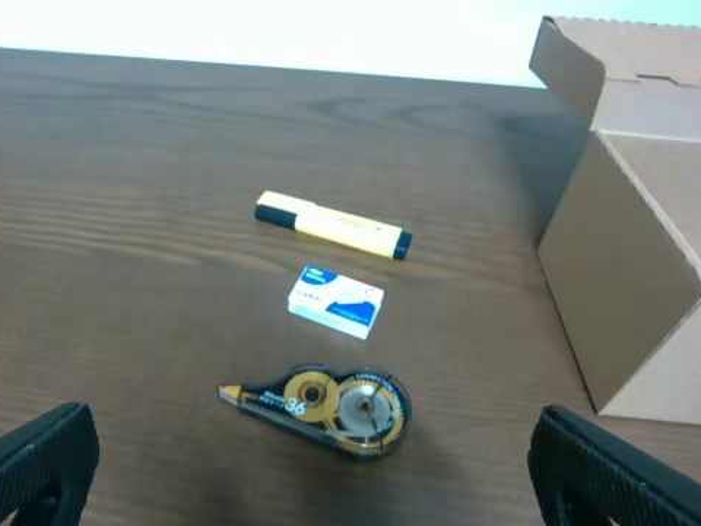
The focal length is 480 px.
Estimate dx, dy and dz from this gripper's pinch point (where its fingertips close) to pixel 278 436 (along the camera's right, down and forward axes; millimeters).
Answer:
(-28, 54, 143)

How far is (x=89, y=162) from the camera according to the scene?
395 millimetres

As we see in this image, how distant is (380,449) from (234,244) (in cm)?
17.7

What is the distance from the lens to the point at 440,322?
12.00 inches

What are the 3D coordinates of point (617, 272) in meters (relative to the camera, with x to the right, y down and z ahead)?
(0.142, 0.005, 0.266)

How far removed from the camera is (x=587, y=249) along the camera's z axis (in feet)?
0.973

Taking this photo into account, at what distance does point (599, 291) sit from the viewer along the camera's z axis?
281 millimetres

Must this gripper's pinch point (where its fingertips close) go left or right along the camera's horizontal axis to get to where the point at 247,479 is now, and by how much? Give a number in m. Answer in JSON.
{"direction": "left", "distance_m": 0.040}

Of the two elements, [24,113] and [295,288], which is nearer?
[295,288]

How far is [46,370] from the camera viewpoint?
9.72 inches

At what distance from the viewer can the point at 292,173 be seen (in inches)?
16.17

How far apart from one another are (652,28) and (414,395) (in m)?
0.347

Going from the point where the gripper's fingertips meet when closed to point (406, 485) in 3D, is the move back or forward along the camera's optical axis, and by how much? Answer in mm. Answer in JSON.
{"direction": "forward", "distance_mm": 133}

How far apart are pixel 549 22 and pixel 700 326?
26.5 centimetres

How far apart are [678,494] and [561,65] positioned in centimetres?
33.4

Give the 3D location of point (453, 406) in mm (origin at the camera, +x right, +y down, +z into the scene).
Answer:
(55, 78, 262)

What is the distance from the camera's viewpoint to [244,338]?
27.9 cm

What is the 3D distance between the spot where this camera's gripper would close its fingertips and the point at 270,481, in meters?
0.147

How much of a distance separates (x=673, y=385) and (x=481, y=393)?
3.59 inches

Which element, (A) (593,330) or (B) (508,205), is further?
(B) (508,205)

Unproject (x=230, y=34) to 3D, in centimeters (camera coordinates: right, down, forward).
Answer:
(-14.4, -27.3, 55.4)

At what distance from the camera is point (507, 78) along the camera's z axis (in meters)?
0.589

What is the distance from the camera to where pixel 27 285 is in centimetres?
28.9

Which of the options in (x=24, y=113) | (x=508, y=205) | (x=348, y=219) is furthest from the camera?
(x=24, y=113)

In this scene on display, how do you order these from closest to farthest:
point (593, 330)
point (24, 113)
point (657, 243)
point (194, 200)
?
point (657, 243) → point (593, 330) → point (194, 200) → point (24, 113)

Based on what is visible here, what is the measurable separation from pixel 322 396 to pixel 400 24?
46.4 centimetres

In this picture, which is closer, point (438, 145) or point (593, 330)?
point (593, 330)
